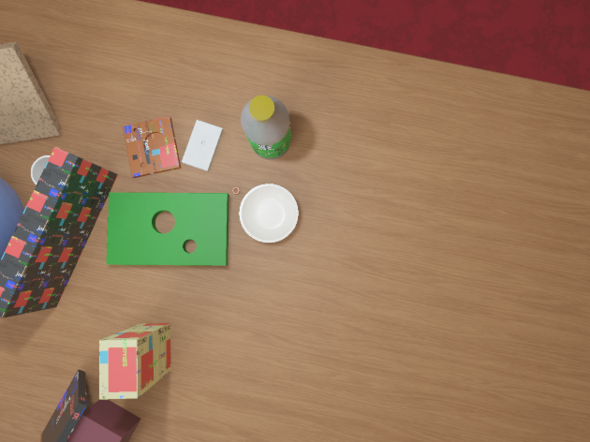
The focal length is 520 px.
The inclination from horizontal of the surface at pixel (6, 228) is 85 degrees.
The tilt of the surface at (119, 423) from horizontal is 90 degrees.
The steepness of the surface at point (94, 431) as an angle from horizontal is 0 degrees.
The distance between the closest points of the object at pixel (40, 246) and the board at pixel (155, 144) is 2 cm.
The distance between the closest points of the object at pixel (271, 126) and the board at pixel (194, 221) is 7 cm.
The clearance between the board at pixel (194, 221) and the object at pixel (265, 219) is 2 cm.
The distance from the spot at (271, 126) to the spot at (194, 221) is 20 cm.
